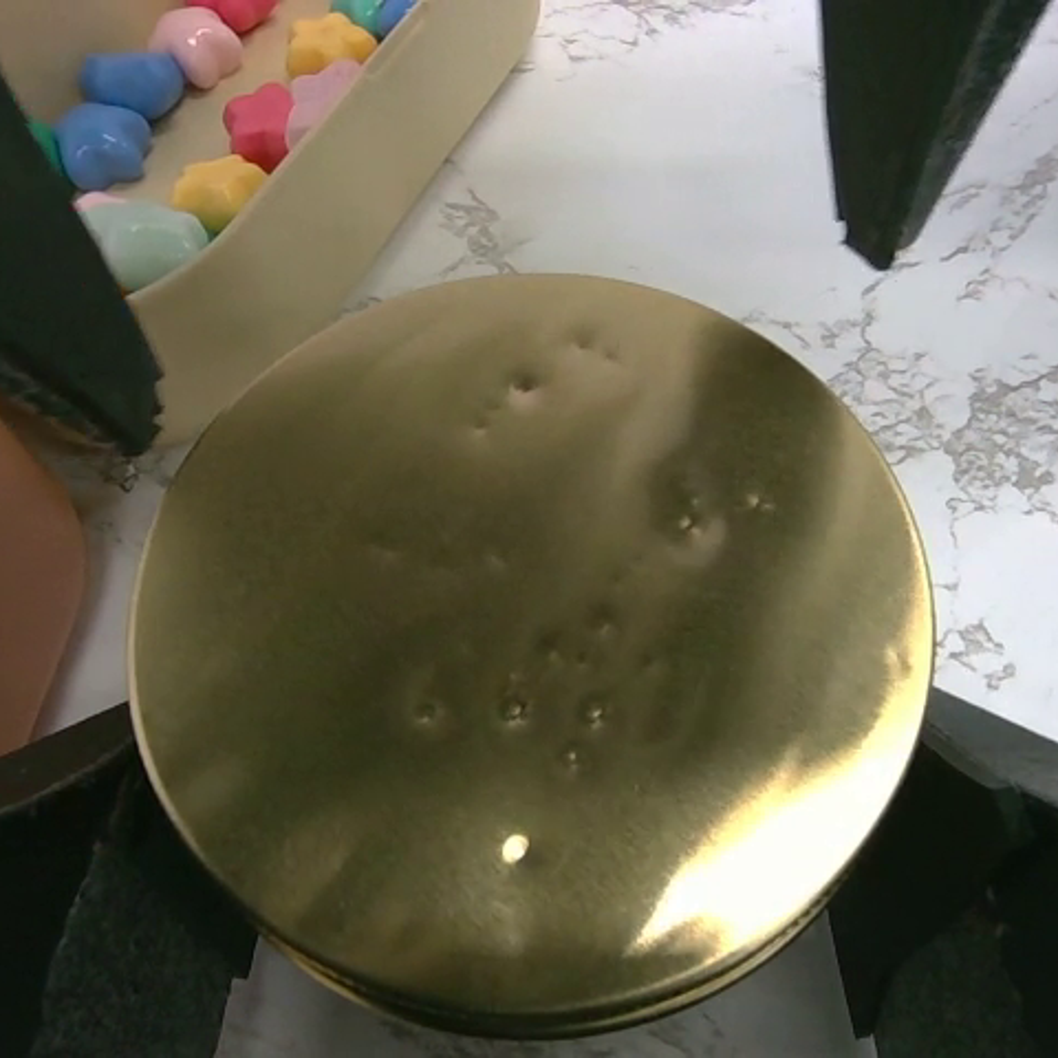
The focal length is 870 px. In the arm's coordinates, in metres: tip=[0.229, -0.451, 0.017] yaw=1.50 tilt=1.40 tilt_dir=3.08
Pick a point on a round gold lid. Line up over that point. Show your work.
Round gold lid: at (532, 611)
Going straight down, the gripper lands at: (547, 640)
Gap right in the picture ~ 0.005 m
Gap up in the picture ~ -0.023 m (as if seen from straight overhead; perspective puts the point's pixel above the landing spot)
Picture right, in the arm's axes = (cos(yaw), sin(yaw)) = (cos(1.50), sin(1.50)) = (0.071, 0.997)
Picture up, in the arm's axes = (-sin(yaw), cos(yaw)) = (-0.997, 0.071)
Move = gap right * picture right + gap up * picture up = 0.005 * (0.071, 0.997) + (-0.023) * (-0.997, 0.071) = (0.023, 0.003) m
Target = tip + move = (0.229, -0.451) + (0.023, 0.003) = (0.252, -0.448) m
Distance to move = sqrt(0.023**2 + 0.003**2) = 0.023 m
Lined up to begin with (within 0.02 m)? 0.023 >= 0.02, so no
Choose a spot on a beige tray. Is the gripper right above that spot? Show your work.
Beige tray: at (276, 274)
Going straight down, the gripper lands at: (547, 640)
Gap right in the picture ~ -0.049 m
Gap up in the picture ~ 0.067 m
Picture right, in the arm's axes = (cos(yaw), sin(yaw)) = (cos(1.50), sin(1.50)) = (0.071, 0.997)
Picture up, in the arm's axes = (-sin(yaw), cos(yaw)) = (-0.997, 0.071)
Move = gap right * picture right + gap up * picture up = -0.049 * (0.071, 0.997) + 0.067 * (-0.997, 0.071) = (-0.070, -0.044) m
Target = tip + move = (0.229, -0.451) + (-0.070, -0.044) = (0.159, -0.495) m
Distance to move = sqrt((-0.070)**2 + (-0.044)**2) = 0.083 m
Lined up (within 0.02 m)? 0.083 >= 0.02, so no
